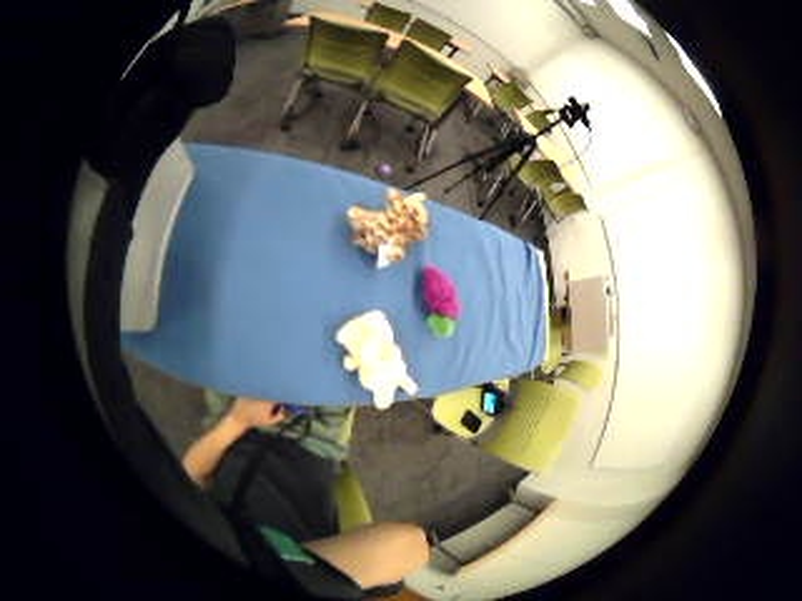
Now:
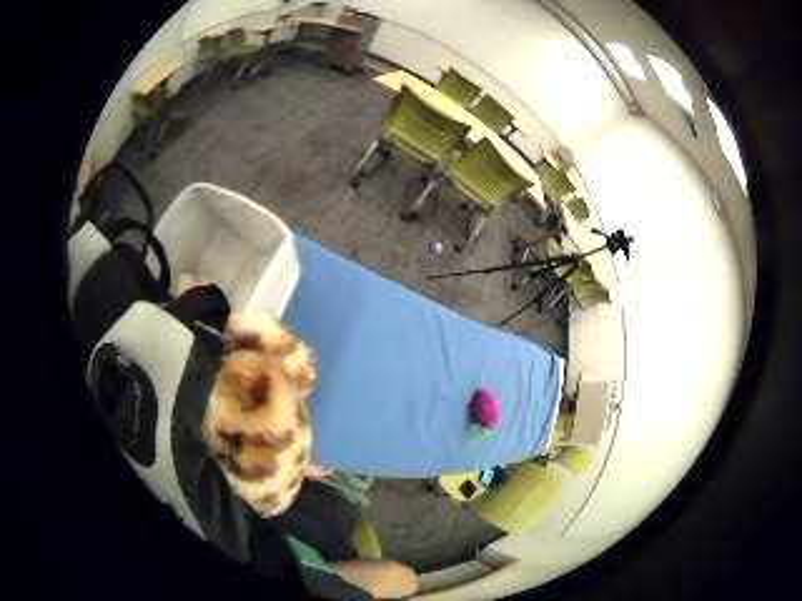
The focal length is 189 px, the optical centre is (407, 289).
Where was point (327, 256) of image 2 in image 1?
[225, 152]
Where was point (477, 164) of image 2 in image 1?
[405, 68]
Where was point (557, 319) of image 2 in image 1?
[534, 235]
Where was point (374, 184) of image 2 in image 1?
[307, 124]
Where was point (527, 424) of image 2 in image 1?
[512, 324]
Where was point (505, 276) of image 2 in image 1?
[469, 194]
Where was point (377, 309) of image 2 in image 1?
[268, 183]
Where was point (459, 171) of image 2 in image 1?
[390, 82]
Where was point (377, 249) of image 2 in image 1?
hidden
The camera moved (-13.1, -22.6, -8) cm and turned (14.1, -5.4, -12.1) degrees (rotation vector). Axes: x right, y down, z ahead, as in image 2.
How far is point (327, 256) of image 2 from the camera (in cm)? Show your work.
Same point in image 1: (225, 152)
Lens distortion: too large to triangulate
Depth by eye: about 42.1 cm
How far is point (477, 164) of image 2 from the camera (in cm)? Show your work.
Same point in image 1: (405, 68)
Lens distortion: too large to triangulate
Depth by eye: about 102.7 cm
